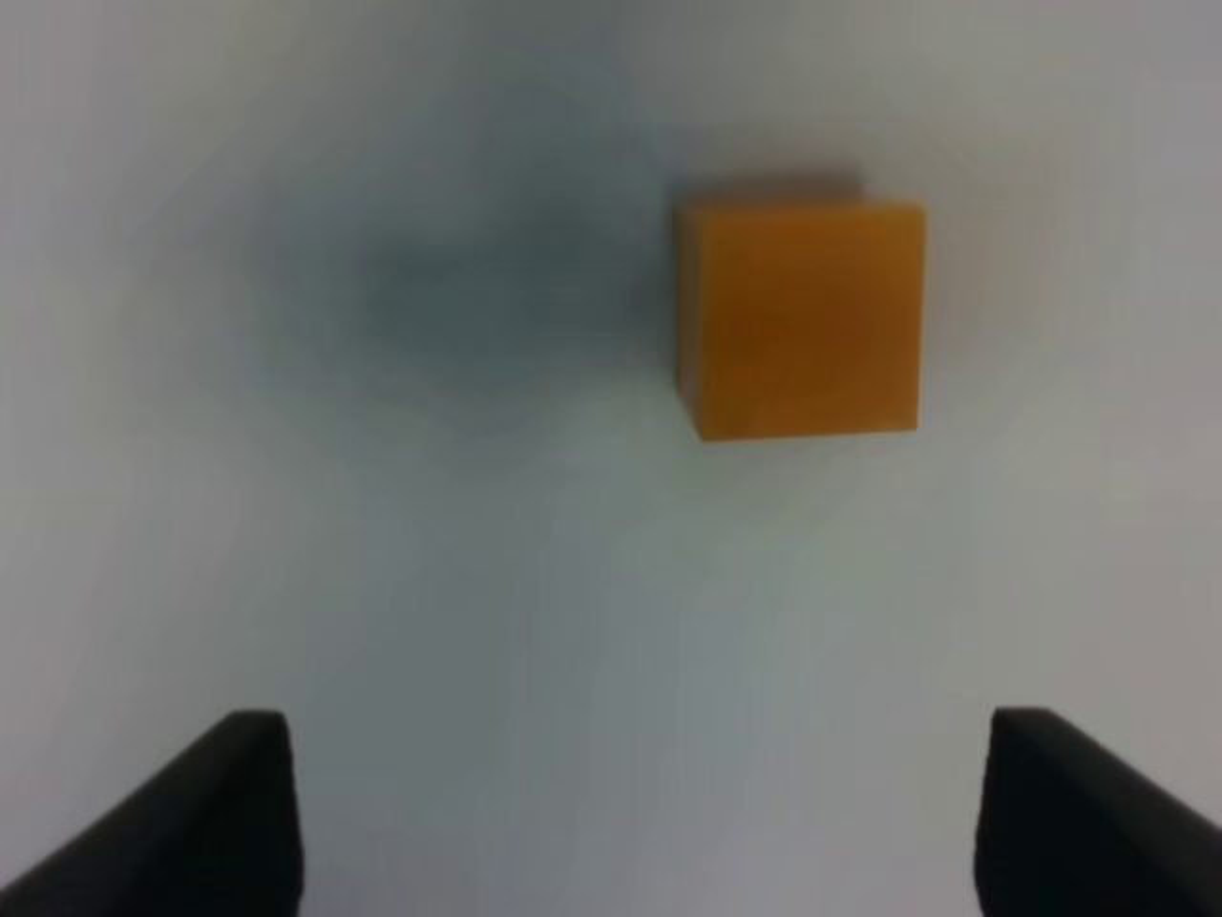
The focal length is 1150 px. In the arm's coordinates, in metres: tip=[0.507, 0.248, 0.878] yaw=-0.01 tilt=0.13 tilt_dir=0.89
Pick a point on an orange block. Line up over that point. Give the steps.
Orange block: pixel (799, 291)
Spot straight below the gripper: (582, 405)
Gap right in the picture ≈ 0.039 m
Gap up in the picture ≈ 0.032 m
Picture right, in the arm's axes = (cos(yaw), sin(yaw)) = (cos(-0.01), sin(-0.01)) = (1.000, -0.010)
Picture up, in the arm's axes = (-sin(yaw), cos(yaw)) = (0.010, 1.000)
Move = gap right × picture right + gap up × picture up = 0.039 × (1.000, -0.010) + 0.032 × (0.010, 1.000) = (0.039, 0.032) m
New position = tip + move = (0.507, 0.248) + (0.039, 0.032) = (0.546, 0.280) m
Length of the move = √(0.039² + 0.032²) = 0.050 m
Lined up already (within 0.02 m)? 0.050 ≥ 0.02, so no
